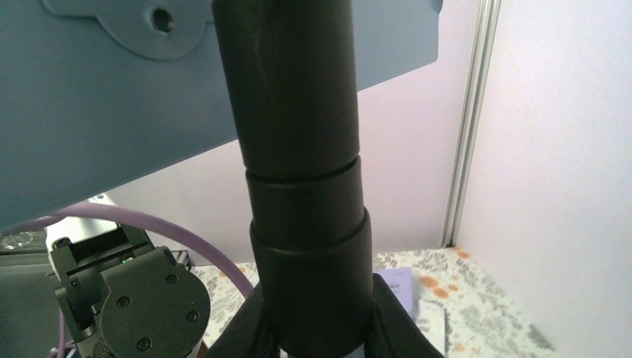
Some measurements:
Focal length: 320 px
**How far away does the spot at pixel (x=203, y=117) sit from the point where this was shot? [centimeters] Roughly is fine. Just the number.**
9

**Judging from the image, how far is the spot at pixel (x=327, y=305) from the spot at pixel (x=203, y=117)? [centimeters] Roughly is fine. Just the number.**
6

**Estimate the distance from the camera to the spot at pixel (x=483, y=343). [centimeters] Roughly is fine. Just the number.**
59

